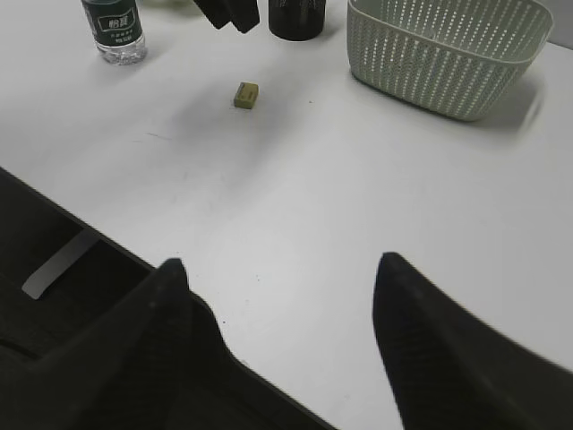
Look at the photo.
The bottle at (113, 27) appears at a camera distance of 0.513 metres.
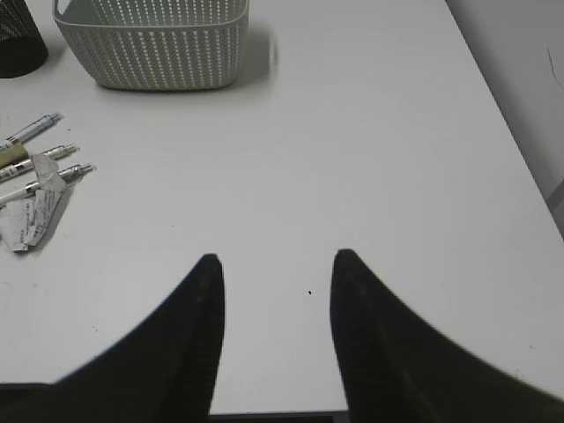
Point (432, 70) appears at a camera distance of 0.535 metres.
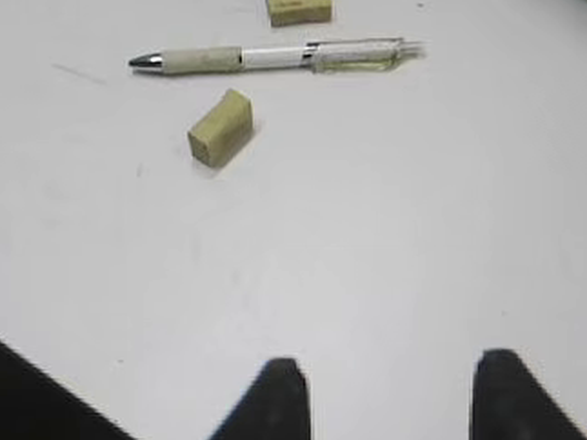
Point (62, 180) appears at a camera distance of 0.426 metres.
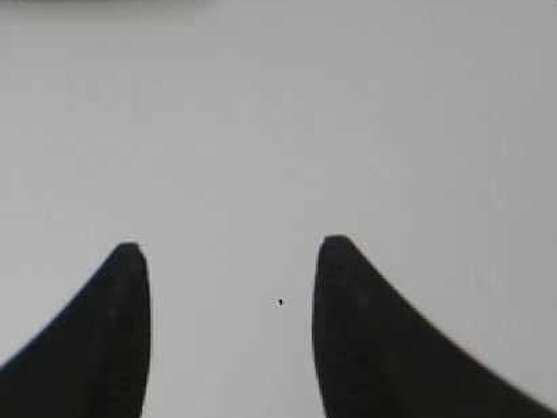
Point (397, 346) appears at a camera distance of 0.086 metres.
